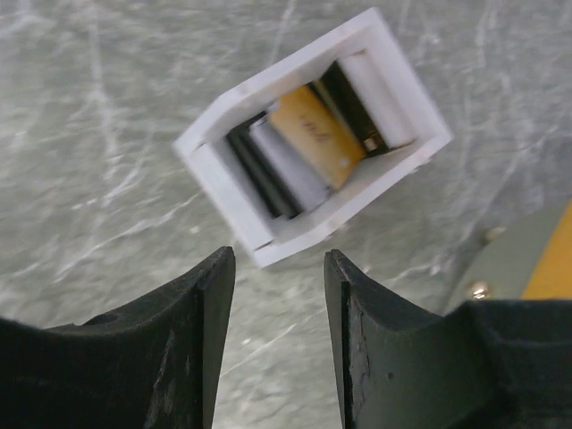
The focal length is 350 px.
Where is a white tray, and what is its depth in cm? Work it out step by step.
Pixel: (269, 239)
Opposite edges: (213, 202), (419, 80)
Size in pixels = √((419 - 213)² + (202 - 80)²) = 239 px
Real size ≈ 18.7 cm
Distance = focal length · real size / size in pixels = 350 · 18.7 / 239 = 27.4 cm
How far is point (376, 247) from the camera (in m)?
0.34
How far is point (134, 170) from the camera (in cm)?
29.1
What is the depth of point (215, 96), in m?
0.31
